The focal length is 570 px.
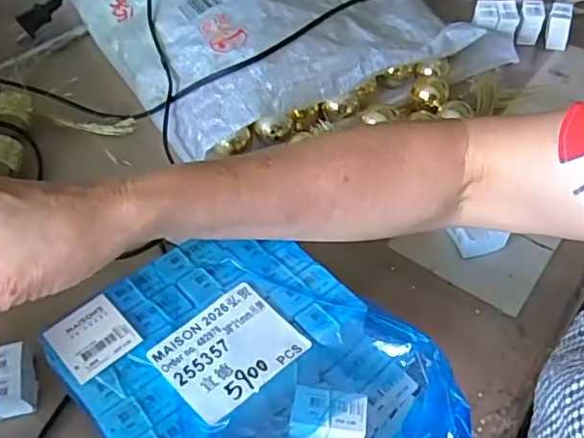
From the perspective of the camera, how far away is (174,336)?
12.74 inches

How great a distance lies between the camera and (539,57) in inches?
26.62

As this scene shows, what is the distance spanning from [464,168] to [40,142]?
408 mm

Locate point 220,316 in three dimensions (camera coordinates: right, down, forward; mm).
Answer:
(-41, 56, 333)

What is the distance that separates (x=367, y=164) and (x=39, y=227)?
0.172 m

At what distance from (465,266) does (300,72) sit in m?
0.218

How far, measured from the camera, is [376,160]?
1.070 ft

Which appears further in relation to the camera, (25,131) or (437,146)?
(25,131)

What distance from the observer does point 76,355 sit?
31.5 cm

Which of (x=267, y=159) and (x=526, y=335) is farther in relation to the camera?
(x=526, y=335)

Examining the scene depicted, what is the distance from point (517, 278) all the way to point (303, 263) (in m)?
0.193

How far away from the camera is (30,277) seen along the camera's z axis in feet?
0.891

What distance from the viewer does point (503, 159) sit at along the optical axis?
324 millimetres

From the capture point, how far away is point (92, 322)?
329 mm

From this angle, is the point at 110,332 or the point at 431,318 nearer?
the point at 110,332

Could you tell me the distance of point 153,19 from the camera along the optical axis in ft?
1.918

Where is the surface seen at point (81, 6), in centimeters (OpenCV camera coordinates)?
(-23.8, -24.2, 66.4)

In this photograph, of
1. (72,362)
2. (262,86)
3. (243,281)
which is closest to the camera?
(72,362)

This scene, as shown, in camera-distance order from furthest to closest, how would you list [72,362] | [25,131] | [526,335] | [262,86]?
1. [25,131]
2. [262,86]
3. [526,335]
4. [72,362]

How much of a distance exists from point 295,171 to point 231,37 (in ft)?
0.850

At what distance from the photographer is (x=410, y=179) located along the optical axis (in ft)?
1.092

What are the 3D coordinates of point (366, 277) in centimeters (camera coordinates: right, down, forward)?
(5.9, 4.6, 44.8)

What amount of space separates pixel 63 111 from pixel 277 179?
34.0cm
